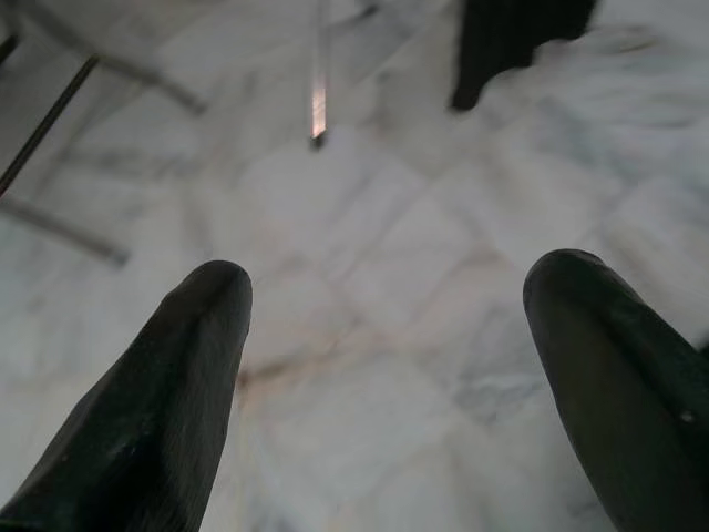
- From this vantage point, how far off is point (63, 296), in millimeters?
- 827 mm, roughly.
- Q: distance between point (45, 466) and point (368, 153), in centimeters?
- Best guess: 88.1 cm.
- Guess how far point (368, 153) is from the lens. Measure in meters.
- That's 0.895 m.
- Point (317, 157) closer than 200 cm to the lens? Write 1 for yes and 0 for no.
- 1
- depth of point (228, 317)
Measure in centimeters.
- I'd estimate 8.7 cm.
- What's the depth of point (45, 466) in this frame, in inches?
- Estimated at 2.1 in.
